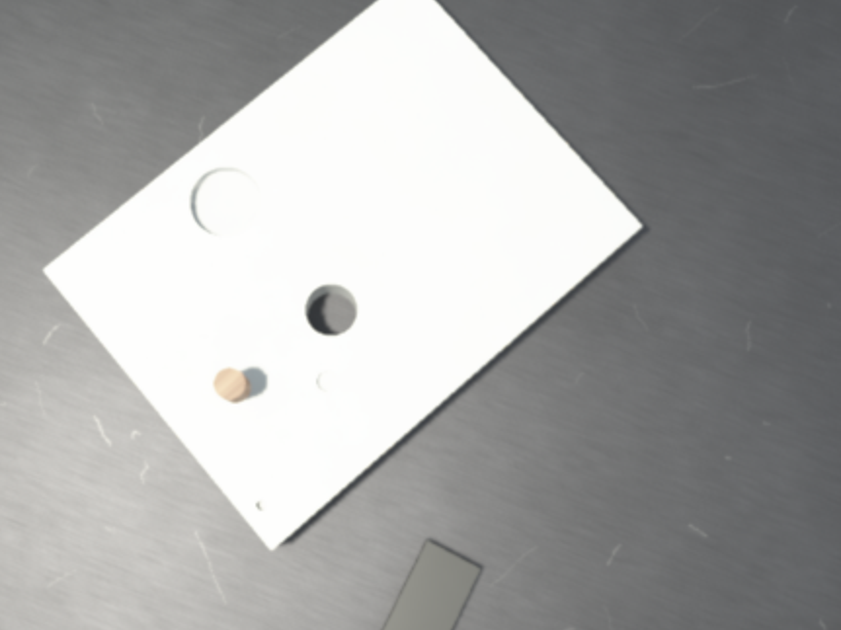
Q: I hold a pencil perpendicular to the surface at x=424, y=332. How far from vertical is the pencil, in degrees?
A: 0
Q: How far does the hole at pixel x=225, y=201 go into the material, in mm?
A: 9
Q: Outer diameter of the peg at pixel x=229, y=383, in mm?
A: 13
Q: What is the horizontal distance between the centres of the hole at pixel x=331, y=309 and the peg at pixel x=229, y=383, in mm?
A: 53
